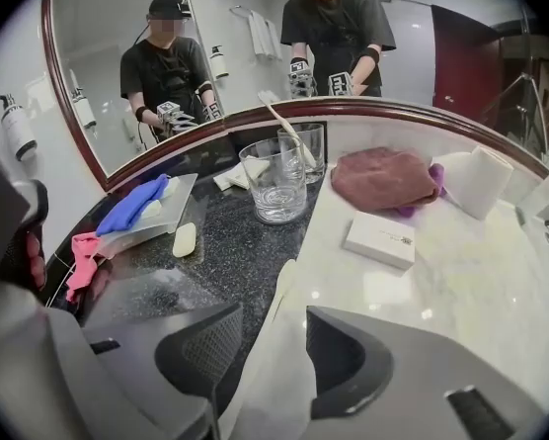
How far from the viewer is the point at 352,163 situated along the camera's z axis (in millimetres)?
234

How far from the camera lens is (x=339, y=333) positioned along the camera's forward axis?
6.1 centimetres

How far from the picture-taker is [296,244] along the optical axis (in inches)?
6.68

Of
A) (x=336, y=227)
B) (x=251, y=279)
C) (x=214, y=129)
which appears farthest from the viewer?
(x=214, y=129)

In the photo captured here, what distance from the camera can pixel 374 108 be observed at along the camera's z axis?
194 millimetres

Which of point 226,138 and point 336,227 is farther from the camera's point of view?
point 226,138

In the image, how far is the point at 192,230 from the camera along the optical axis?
205mm

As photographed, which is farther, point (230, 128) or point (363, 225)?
point (230, 128)

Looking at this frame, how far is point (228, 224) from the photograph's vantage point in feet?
0.722

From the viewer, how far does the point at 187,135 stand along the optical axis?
1.010 ft

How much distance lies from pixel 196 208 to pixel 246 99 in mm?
266

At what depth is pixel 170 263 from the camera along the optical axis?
0.184 metres

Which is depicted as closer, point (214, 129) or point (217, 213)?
point (217, 213)

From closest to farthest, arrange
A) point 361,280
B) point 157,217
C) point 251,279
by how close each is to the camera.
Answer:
1. point 361,280
2. point 251,279
3. point 157,217

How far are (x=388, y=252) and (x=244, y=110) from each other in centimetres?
36.6

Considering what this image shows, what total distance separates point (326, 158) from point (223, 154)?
256mm

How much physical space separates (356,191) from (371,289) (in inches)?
5.41

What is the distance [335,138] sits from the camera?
261 millimetres

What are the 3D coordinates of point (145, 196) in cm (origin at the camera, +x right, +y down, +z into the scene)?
(-23.6, -4.7, 22.3)

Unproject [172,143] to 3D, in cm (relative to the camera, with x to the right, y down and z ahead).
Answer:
(-24.9, -19.0, 30.5)

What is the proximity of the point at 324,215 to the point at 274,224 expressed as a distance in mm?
70

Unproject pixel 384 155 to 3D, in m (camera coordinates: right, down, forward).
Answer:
(0.189, -0.114, 0.213)

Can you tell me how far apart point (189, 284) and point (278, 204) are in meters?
0.148
